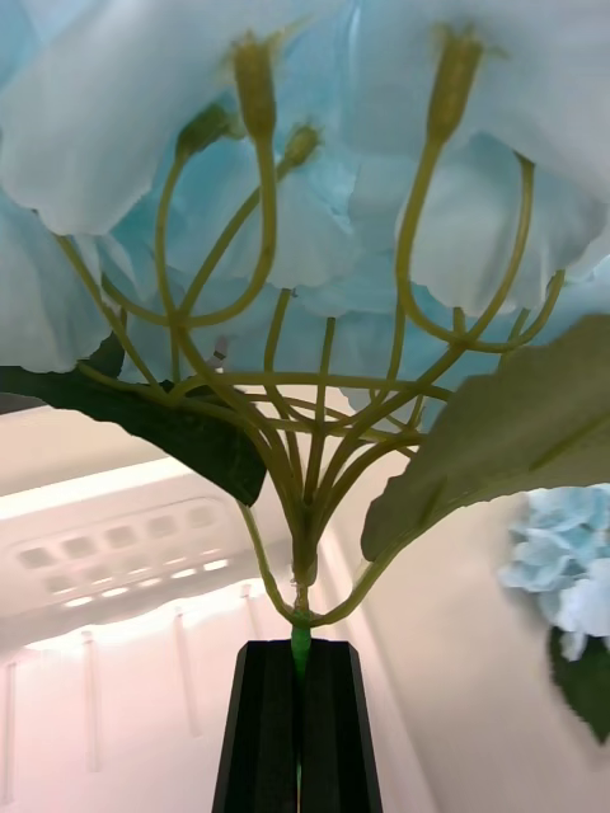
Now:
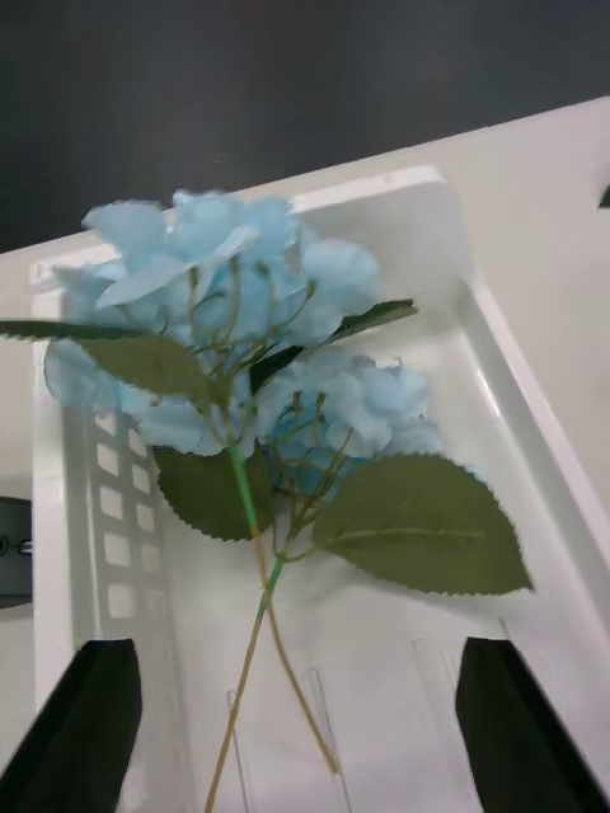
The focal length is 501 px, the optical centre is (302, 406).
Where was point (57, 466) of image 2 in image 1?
out of view
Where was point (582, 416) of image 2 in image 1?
[416, 659]
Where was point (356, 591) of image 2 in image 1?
out of view
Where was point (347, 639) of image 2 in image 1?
out of view
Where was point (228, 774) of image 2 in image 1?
out of view
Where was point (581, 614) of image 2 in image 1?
out of view
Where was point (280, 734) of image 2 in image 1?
out of view
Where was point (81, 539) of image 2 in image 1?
out of view
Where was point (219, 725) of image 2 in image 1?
out of view
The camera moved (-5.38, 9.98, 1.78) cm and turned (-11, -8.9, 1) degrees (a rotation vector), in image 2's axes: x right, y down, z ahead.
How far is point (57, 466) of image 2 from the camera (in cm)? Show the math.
Same point in image 1: out of view, so can't triangulate
Estimated depth ~ 22.5 cm
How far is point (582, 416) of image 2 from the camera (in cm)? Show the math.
Same point in image 1: (416, 659)
Lens distortion: small
Corrected for the turn = (416, 659) rotated by (11, 8.9, -1) degrees = (493, 554)
Parallax in y = 554 - 416 = 138 px
Pixels from centre = 554 - 406 = 148 px
Depth = (focal length * move down - pixels from centre * move ahead) / parallax = (501 * 9.98 - 148 * 1.78) / 138 = (4999.98 - 263.44) / 138 = 4736.54 / 138 = 34.3 cm
